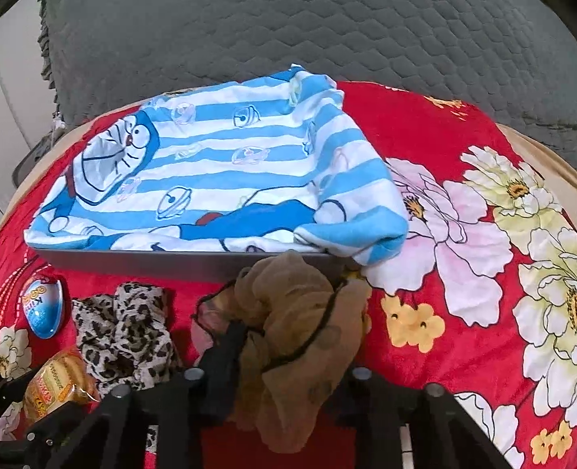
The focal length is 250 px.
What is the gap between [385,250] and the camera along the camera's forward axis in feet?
0.353

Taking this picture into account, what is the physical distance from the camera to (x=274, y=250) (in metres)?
0.127

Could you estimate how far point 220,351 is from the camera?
8.3 centimetres

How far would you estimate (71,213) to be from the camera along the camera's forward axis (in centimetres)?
20.1

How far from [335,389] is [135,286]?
0.425 ft

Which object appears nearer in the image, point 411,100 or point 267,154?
point 267,154

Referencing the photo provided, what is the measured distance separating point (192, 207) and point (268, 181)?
0.069 m

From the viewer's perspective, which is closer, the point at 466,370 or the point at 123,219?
the point at 466,370

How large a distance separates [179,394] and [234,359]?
0.99 inches

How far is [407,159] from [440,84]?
39.9 centimetres

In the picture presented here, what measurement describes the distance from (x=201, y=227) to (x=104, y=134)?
0.785ft

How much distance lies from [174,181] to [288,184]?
11.6cm

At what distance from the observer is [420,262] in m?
0.138

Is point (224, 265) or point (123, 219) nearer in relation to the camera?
point (224, 265)

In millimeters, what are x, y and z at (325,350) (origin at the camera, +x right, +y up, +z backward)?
(13, -39, -78)

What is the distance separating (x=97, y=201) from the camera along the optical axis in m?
0.230

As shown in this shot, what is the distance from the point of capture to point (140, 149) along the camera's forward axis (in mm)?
285

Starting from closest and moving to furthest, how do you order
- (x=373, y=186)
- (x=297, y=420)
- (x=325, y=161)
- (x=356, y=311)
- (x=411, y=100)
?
(x=297, y=420)
(x=356, y=311)
(x=373, y=186)
(x=325, y=161)
(x=411, y=100)

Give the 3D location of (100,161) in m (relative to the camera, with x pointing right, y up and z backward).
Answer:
(-0.234, 0.101, -0.238)

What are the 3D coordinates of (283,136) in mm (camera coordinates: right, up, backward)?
(-4, 108, -256)

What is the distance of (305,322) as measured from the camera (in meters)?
0.085

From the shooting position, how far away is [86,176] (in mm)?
223

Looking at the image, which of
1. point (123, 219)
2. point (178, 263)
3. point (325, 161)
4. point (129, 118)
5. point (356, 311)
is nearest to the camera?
point (356, 311)
